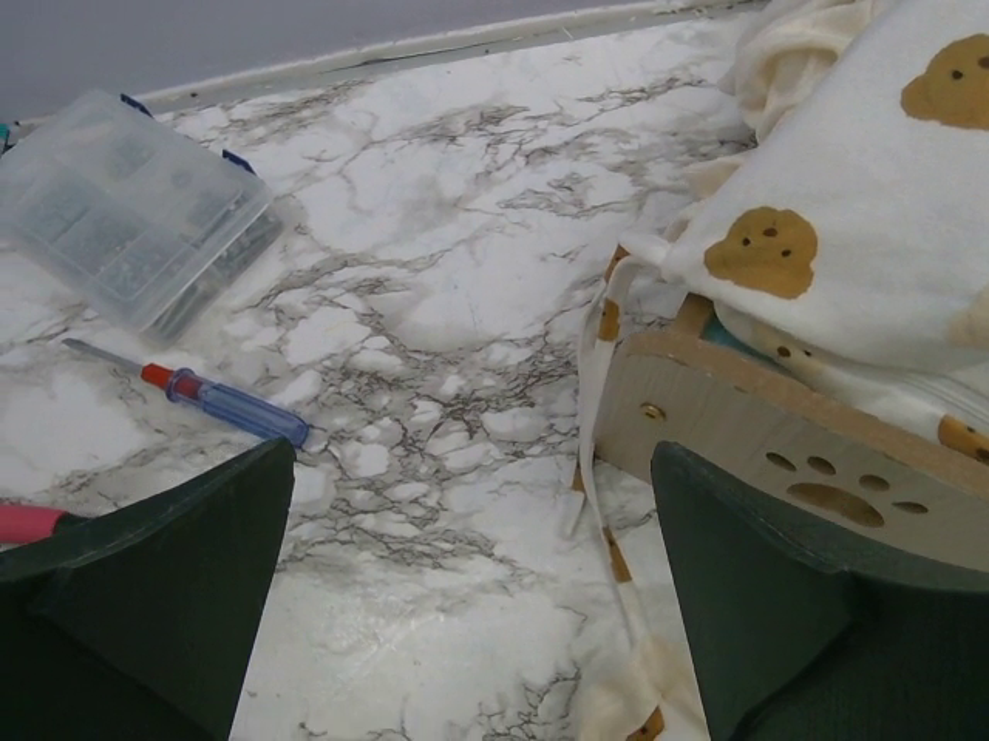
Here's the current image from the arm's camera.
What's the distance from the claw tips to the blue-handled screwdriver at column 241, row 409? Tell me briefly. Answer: 27.3 cm, roughly.
